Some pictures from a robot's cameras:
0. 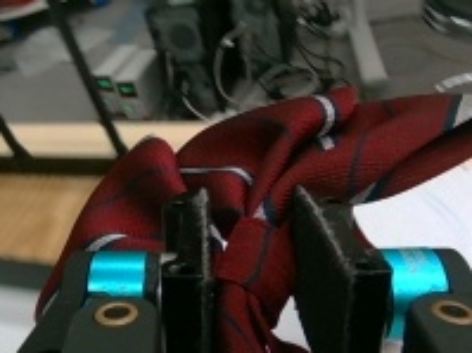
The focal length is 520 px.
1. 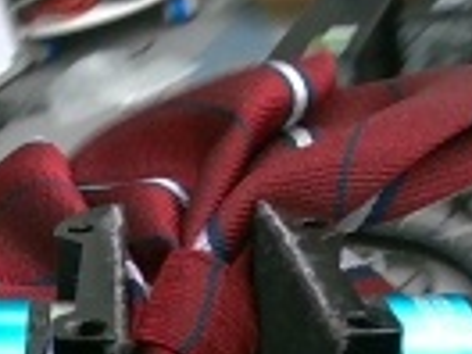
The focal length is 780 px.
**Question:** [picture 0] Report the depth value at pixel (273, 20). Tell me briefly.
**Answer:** About 5.4 ft.

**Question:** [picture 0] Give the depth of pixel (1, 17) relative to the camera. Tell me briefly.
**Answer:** Pixel (1, 17) sits about 8.2 ft away.

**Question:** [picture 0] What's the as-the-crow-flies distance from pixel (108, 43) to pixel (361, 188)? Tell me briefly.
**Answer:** ~7.7 ft

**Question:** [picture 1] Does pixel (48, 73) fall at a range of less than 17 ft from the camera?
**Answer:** Yes.

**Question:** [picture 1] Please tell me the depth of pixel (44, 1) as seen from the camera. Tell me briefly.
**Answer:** I'd say 8.8 ft.

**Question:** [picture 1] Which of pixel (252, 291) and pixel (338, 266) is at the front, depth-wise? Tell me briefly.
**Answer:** It looks like pixel (338, 266) is nearer.

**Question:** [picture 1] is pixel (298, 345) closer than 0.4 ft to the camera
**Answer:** Yes.

